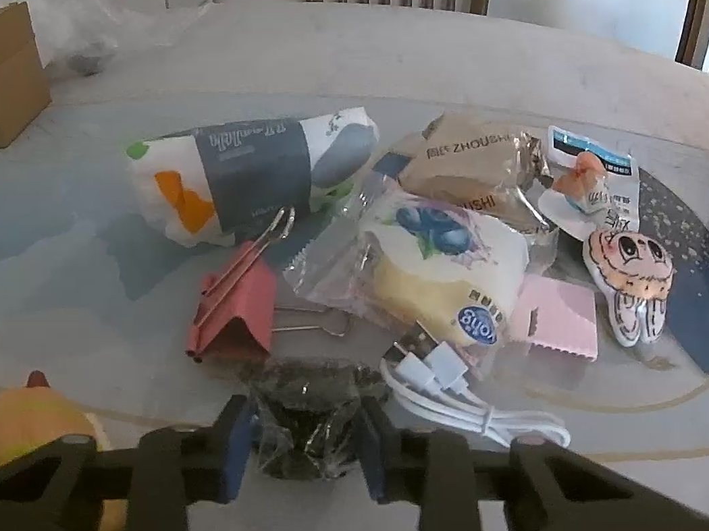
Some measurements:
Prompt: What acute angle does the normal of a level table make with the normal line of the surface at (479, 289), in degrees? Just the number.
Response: 26

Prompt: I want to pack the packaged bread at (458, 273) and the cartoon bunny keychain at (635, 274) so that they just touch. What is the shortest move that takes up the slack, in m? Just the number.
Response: 0.041

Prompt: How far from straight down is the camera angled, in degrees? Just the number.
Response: 46

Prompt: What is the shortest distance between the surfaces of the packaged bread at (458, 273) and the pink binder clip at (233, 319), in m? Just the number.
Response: 0.031

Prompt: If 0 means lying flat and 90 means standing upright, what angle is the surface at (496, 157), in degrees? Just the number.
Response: 26

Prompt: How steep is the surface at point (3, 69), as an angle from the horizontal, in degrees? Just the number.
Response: 86

